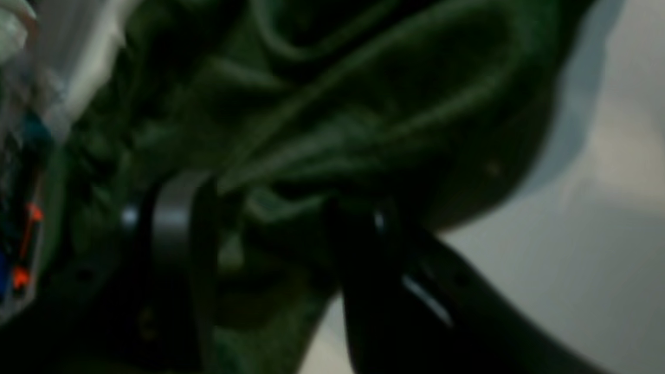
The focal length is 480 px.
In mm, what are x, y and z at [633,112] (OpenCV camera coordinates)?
(57, -14, 99)

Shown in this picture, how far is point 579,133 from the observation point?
0.348ft

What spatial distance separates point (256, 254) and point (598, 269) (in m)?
0.09

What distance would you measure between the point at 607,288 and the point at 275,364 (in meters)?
0.10

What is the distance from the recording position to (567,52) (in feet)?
0.37

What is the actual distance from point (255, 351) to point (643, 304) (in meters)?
0.12

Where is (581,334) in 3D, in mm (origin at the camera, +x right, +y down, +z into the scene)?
(47, 28, 95)

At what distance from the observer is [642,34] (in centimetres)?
10.2

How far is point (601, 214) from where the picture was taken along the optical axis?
0.10m

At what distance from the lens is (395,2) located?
152 millimetres

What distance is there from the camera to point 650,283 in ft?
0.29

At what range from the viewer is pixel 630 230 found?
9.3cm

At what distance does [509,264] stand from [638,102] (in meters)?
0.04

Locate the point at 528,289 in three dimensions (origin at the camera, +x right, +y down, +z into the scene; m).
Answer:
(0.041, 0.022, 0.105)

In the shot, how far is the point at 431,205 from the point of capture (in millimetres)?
123

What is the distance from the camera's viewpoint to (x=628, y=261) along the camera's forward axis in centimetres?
9.2
